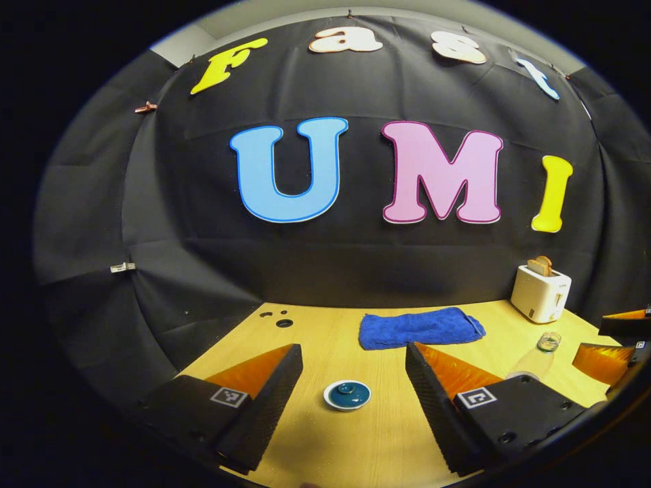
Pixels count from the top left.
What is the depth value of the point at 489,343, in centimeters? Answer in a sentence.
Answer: The point at 489,343 appears at a camera distance of 38.0 centimeters.
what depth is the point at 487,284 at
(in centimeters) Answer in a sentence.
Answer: The estimated depth of the point at 487,284 from the camera is 56.2 centimeters.
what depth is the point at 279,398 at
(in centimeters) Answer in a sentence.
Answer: The estimated depth of the point at 279,398 from the camera is 9.0 centimeters.
